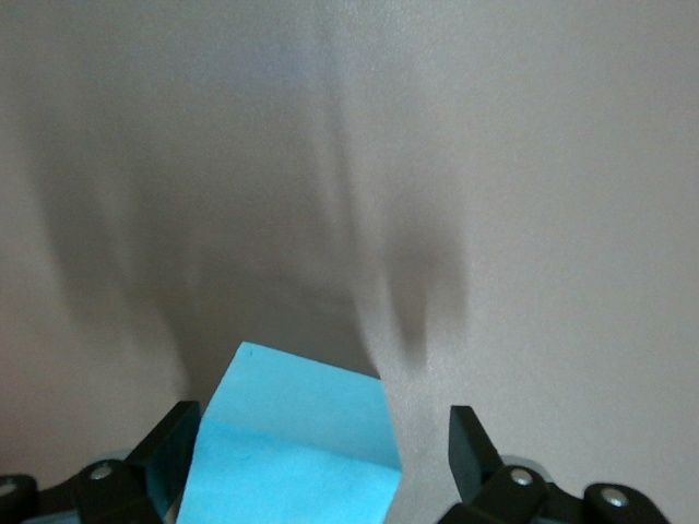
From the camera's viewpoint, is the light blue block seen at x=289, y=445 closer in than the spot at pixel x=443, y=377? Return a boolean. True
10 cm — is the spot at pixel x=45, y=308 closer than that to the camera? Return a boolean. False
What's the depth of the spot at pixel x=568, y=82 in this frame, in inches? 6.2 in.
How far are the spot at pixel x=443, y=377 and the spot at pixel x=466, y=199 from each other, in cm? 7.5 cm.
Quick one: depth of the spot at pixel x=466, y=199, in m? 0.165 m.
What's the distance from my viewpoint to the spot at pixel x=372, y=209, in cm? 16.4 cm.
